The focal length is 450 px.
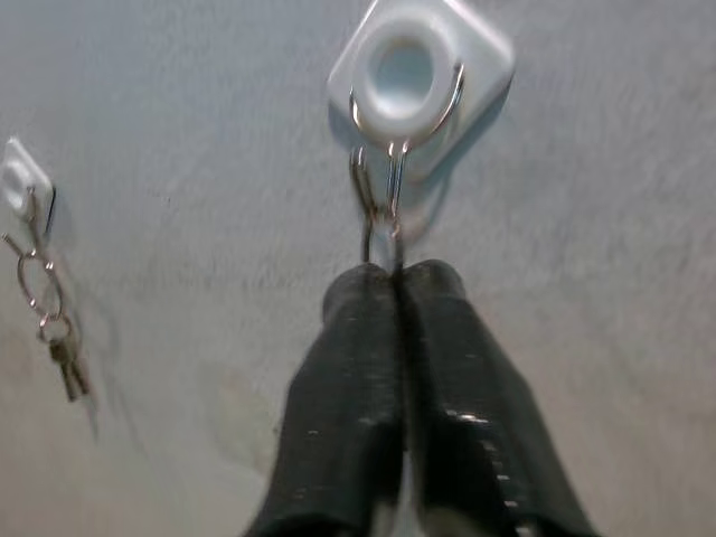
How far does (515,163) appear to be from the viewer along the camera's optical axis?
0.368 feet

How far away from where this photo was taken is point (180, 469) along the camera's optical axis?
10.33 inches

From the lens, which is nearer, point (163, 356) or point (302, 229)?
point (302, 229)

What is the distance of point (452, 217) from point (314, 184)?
0.048 meters

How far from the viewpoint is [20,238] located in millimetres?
289

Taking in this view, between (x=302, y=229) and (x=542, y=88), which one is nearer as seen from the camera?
(x=542, y=88)

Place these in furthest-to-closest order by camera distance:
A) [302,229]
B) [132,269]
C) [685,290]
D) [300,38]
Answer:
1. [132,269]
2. [302,229]
3. [300,38]
4. [685,290]

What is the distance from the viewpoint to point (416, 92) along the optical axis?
4.69 inches

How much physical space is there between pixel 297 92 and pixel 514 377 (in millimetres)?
112

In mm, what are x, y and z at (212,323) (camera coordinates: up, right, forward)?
(-27, -66, 205)

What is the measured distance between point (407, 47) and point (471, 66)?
0.058 feet

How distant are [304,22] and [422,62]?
0.042 m

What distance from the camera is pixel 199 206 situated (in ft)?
0.611

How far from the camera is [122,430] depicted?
290 millimetres

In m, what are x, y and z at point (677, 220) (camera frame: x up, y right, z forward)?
(0.009, 0.070, 0.098)

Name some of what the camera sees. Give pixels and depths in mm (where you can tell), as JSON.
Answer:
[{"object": "metal key ring", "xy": [365, 199]}, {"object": "hook", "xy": [416, 69], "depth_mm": 117}]

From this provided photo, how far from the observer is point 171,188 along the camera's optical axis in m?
0.193

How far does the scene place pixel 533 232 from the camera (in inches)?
4.53
